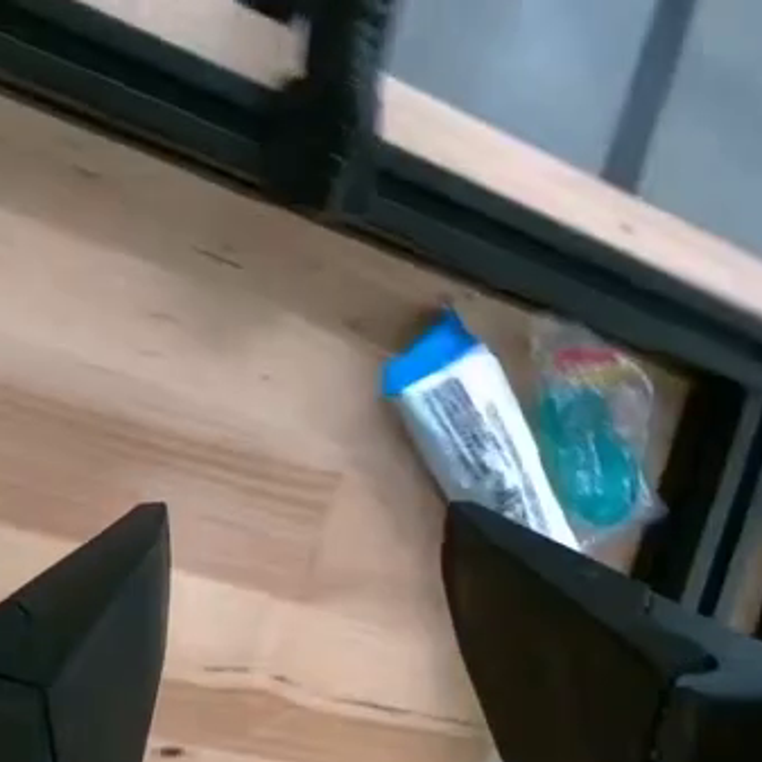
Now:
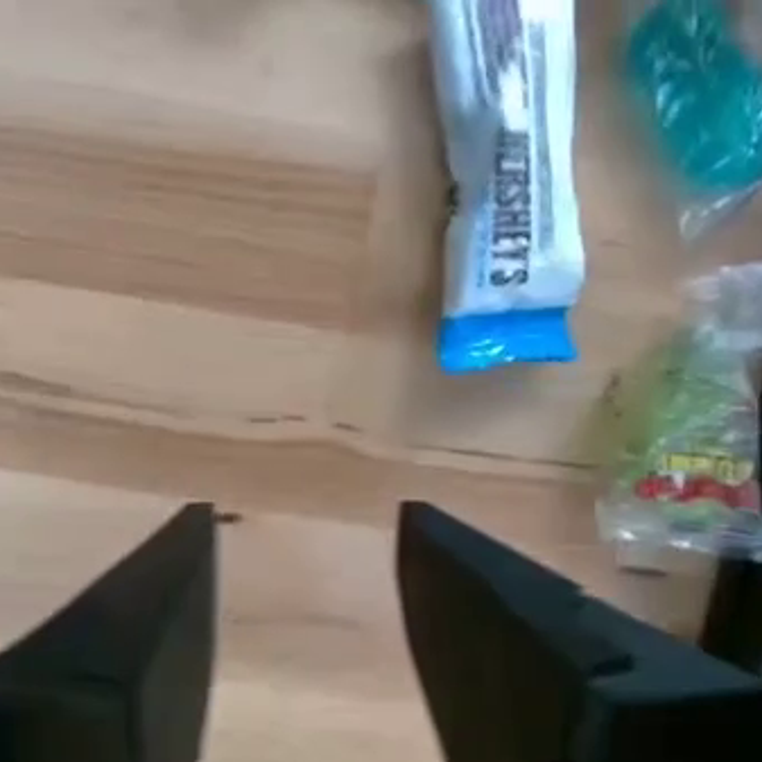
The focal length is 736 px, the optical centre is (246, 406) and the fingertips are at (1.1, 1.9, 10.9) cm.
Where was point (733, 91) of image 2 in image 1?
[616, 474]
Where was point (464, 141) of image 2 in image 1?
[462, 491]
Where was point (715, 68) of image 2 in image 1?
[607, 457]
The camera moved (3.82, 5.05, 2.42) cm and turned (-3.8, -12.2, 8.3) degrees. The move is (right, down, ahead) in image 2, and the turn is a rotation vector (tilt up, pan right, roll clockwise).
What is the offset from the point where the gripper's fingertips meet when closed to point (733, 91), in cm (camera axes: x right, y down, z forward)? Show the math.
In image 1: (616, 474)
Lens distortion: small
With the camera's turn undone = (616, 474) rotated by (3.8, 12.2, -8.3) degrees = (842, 357)
Shift in y = 357 − 91 = 266 px
Pixels from centre = 357 − 406 = -49 px
Depth = (focal length × move down − pixels from centre × move ahead) ÷ shift = (736 × 5.05 − (-49) × 2.42) ÷ 266 = (3716.8 − (-118.58)) ÷ 266 = 3835.38 ÷ 266 = 14.4 cm
Right of the camera ≈ 9.7 cm
Down from the camera ≈ -6.2 cm
Offset = (right, down, depth) − fingertips = (9.7, -6.2, 14.4) − (1.1, 1.9, 10.9) = (8.6, -8.1, 3.5) cm
Is that point where the fingertips would close? no
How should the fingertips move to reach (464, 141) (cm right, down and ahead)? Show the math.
In image 1: (462, 491)
Lens distortion: small
With the camera's turn undone = (462, 491) rotated by (3.8, 12.2, -8.3) degrees = (652, 401)
Shift in y = 401 − 141 = 260 px
Pixels from centre = 401 − 406 = -5 px
Depth = (focal length × move down − pixels from centre × move ahead) ÷ shift = (736 × 5.05 − (-5) × 2.42) ÷ 260 = (3716.8 − (-12.1)) ÷ 260 = 3728.9 ÷ 260 = 14.3 cm
Right of the camera = (x − centre x) × depth ÷ focal length = (464 − 246) × 14.3 ÷ 736 = 4.2 cm
Down from the camera = (y − centre y) × depth ÷ focal length = (141 − 406) × 14.3 ÷ 736 = -5.1 cm
Offset = (right, down, depth) − fingertips = (4.2, -5.1, 14.3) − (1.1, 1.9, 10.9) = (3.1, -7.0, 3.4) cm
Is that point where the fingertips would close? no
